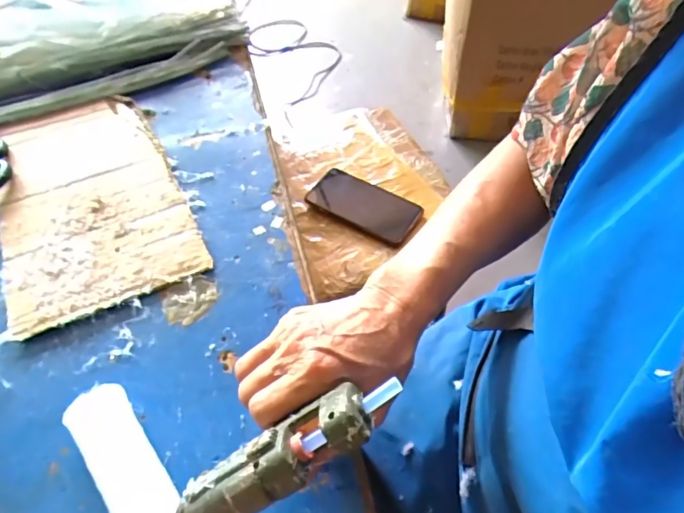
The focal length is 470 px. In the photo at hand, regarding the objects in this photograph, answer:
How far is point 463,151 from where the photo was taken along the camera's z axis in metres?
1.45

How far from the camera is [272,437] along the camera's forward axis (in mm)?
236

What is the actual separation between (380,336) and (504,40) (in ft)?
3.47

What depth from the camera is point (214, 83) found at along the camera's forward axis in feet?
1.80

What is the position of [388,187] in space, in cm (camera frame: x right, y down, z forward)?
(7.3, -10.7, 71.9)

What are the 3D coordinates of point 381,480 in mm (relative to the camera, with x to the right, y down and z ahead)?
(30, 165, 341)

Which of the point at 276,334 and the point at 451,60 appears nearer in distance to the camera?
the point at 276,334

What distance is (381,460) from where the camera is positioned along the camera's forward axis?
0.35 metres

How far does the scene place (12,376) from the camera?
0.35m

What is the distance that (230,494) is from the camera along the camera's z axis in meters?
0.23

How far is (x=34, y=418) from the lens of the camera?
329 mm

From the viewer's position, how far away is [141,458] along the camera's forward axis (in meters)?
0.29

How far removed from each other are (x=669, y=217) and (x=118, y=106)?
52.2 centimetres

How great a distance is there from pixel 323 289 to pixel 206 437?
1.102 ft

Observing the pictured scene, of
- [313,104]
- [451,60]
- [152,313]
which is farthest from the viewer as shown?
[313,104]

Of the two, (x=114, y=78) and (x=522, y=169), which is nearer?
(x=522, y=169)

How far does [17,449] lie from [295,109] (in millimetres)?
1388

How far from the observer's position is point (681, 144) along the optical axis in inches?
7.17

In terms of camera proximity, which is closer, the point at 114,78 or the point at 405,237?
the point at 114,78

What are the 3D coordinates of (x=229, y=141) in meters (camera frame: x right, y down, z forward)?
(-0.115, -0.118, 0.492)

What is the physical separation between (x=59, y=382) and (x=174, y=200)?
172 millimetres

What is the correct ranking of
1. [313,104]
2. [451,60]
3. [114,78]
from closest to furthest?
[114,78] < [451,60] < [313,104]

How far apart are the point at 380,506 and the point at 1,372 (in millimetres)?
286
